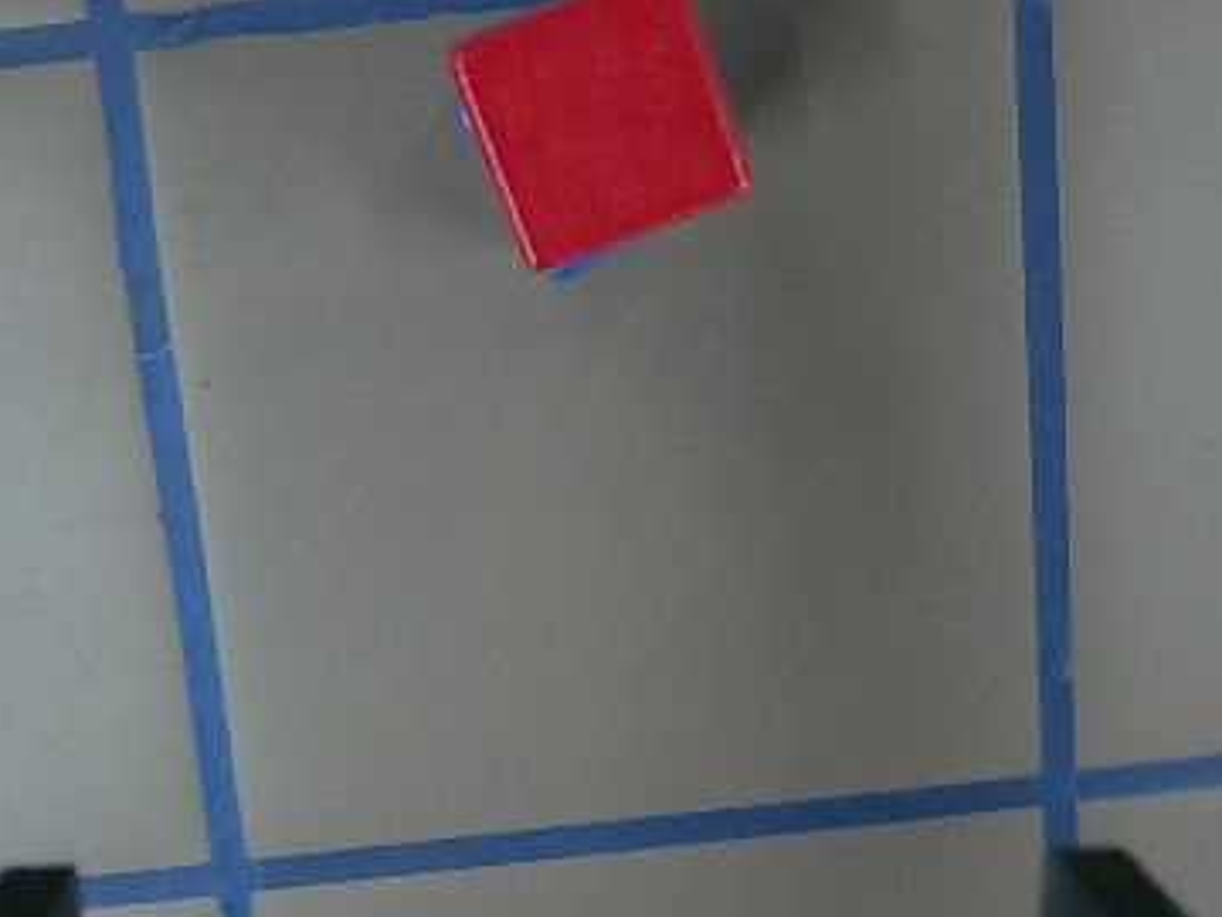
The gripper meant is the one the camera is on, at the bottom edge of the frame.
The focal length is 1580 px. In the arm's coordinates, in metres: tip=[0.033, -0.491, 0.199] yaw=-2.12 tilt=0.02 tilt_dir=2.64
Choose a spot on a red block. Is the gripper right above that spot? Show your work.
Red block: pixel (599, 120)
Spot straight below the gripper: (487, 453)
Error right in the image ~ 0.024 m
Error up in the image ~ 0.077 m
Image right, in the arm's axes = (cos(yaw), sin(yaw)) = (cos(-2.12), sin(-2.12)) = (-0.522, -0.853)
Image up, in the arm's axes = (-sin(yaw), cos(yaw)) = (0.853, -0.522)
Move = error right * image right + error up * image up = 0.024 * (-0.522, -0.853) + 0.077 * (0.853, -0.522) = (0.053, -0.061) m
Target = tip + move = (0.033, -0.491) + (0.053, -0.061) = (0.086, -0.552) m
Length of the move = sqrt(0.053**2 + (-0.061)**2) = 0.081 m
Lined up (within 0.02 m)? 0.081 >= 0.02, so no
